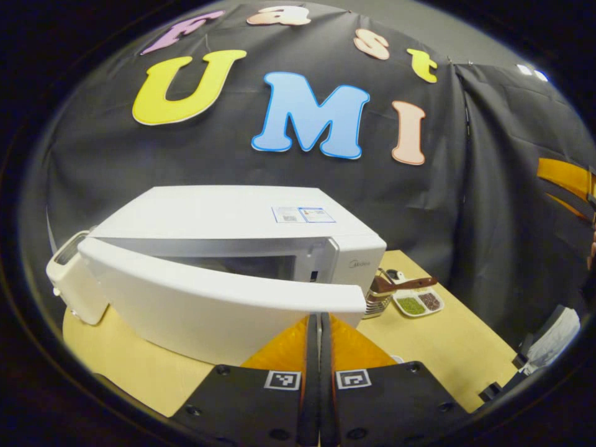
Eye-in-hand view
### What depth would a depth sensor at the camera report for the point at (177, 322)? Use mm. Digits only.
139

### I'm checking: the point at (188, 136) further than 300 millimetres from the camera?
Yep.

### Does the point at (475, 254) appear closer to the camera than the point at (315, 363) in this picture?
Nope.

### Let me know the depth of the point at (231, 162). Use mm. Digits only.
544

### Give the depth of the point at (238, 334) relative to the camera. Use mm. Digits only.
144

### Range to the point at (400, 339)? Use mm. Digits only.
350

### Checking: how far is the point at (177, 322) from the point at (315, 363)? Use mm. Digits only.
142

